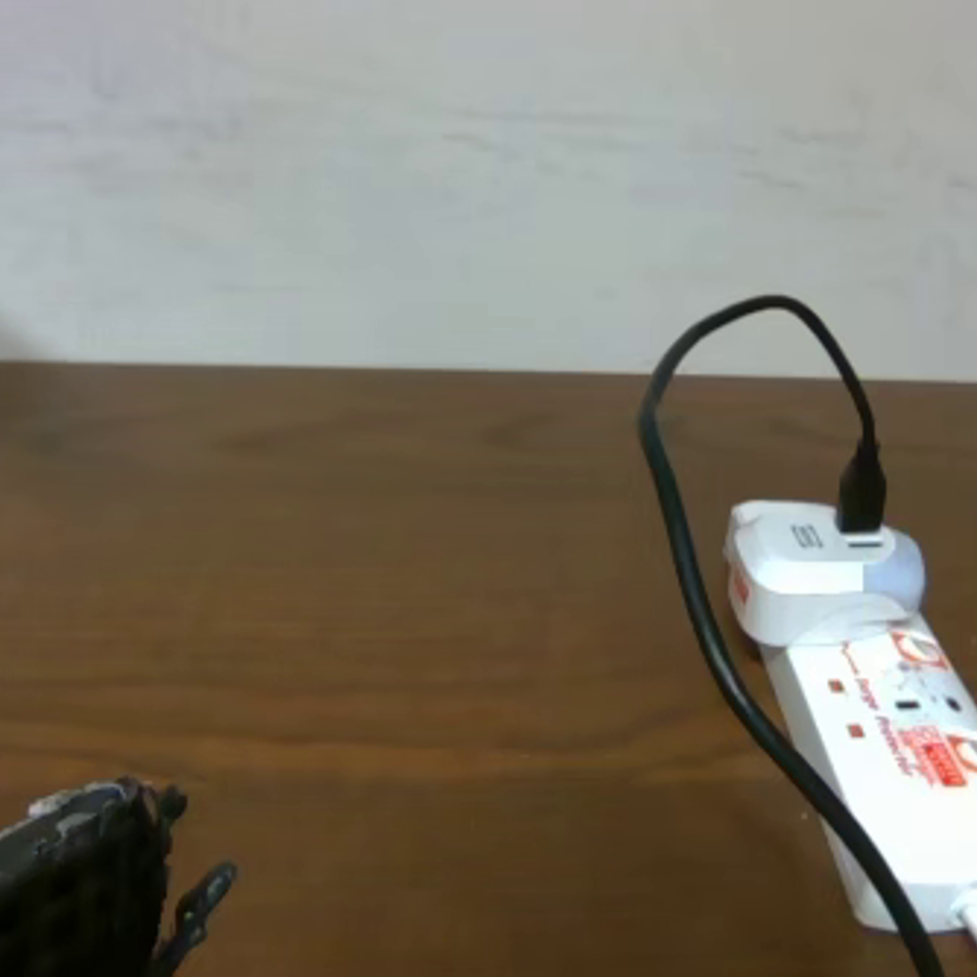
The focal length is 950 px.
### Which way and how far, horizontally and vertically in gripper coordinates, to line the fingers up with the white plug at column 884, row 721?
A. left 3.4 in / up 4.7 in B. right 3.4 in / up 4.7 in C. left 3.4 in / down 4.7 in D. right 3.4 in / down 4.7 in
D. right 3.4 in / down 4.7 in

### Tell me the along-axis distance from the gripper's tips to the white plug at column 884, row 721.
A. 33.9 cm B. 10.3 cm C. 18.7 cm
C. 18.7 cm

